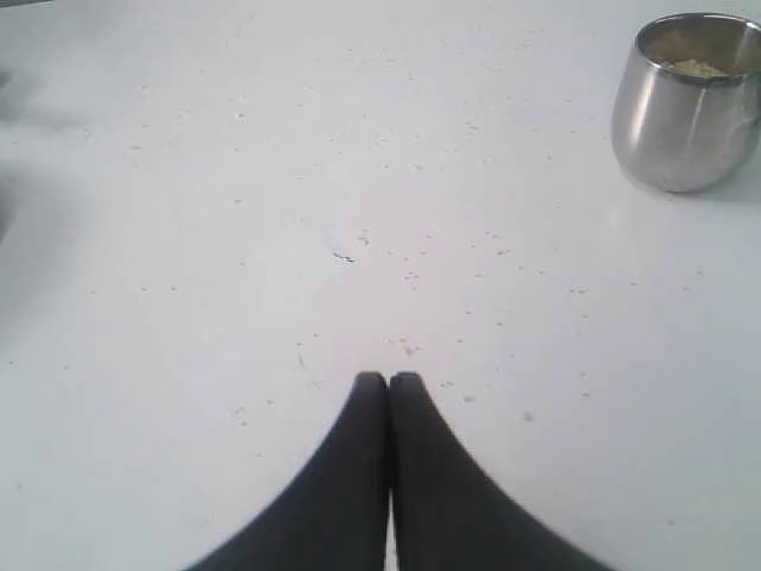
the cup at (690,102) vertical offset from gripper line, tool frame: up 4.3 cm
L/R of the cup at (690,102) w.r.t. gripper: right
